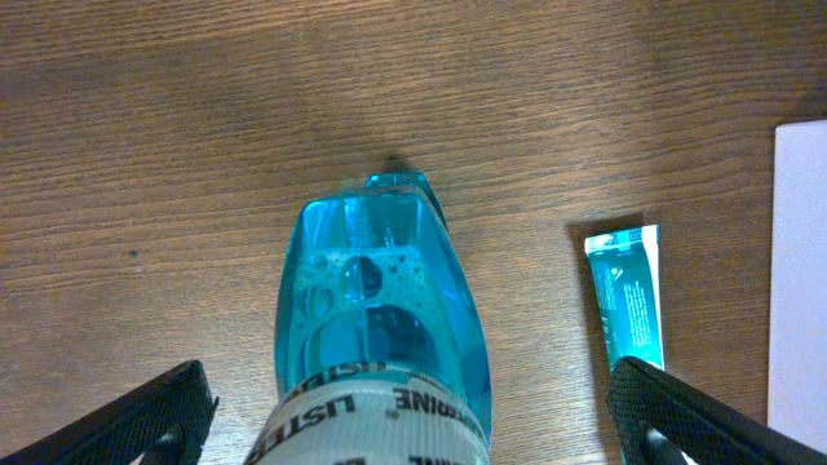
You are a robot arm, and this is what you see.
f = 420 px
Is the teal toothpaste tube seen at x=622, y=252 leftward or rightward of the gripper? right
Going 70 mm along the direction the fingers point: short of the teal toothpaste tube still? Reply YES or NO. YES.
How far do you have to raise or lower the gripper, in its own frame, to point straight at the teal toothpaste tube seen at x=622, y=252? 20 mm down.
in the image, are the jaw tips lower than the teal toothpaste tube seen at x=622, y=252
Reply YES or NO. YES.
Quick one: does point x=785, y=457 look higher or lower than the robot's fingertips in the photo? Lower.
